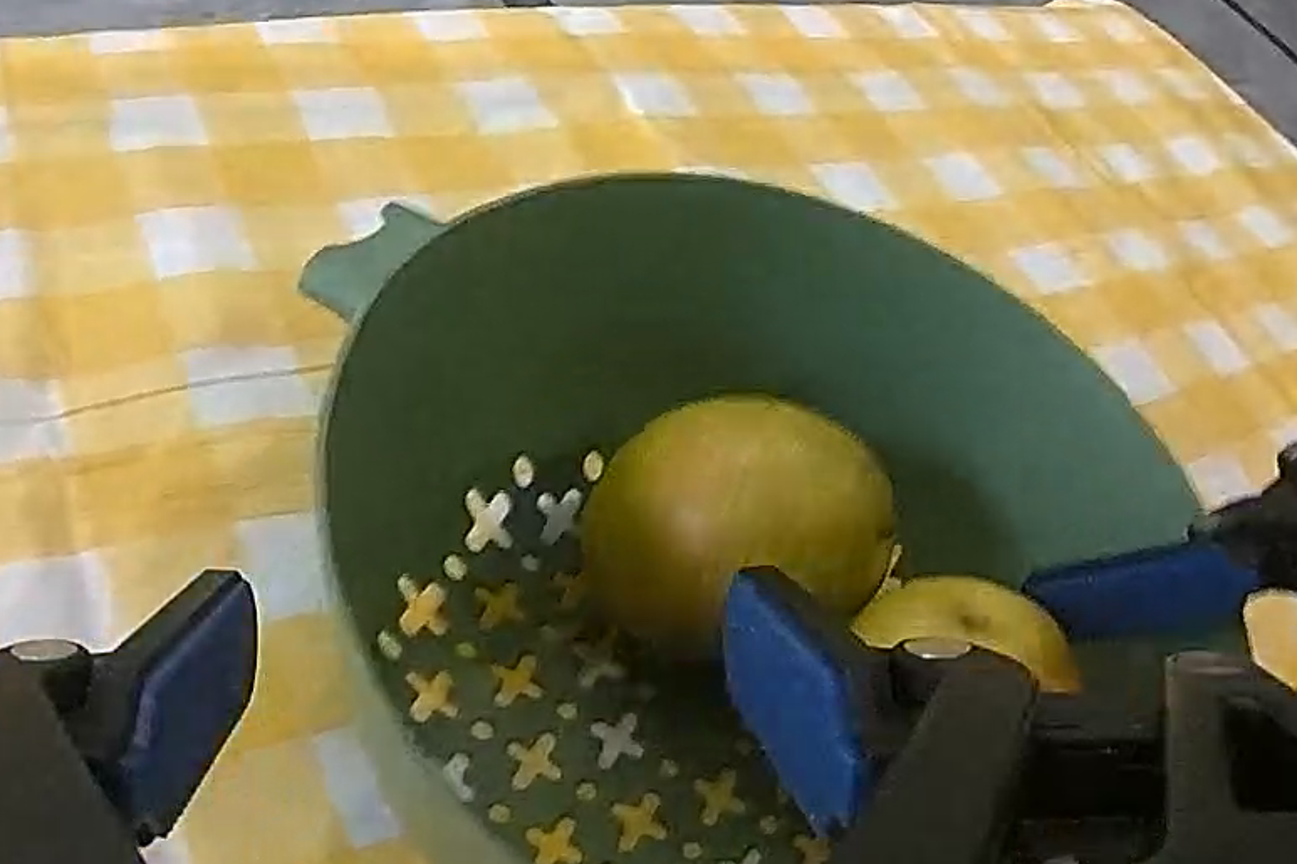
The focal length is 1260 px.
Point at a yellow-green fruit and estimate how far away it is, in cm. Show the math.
Location: (730, 482)
Endpoints: (588, 573), (882, 468)
Apparent span = sqrt((882 - 588)**2 + (573 - 468)**2) = 312 px
True span ~ 7.0 cm
Depth = focal length * true span / apparent span = 1260 * 7.0 / 312 = 28.3 cm
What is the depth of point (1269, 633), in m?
0.34
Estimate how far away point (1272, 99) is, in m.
1.84
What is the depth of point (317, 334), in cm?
34.0
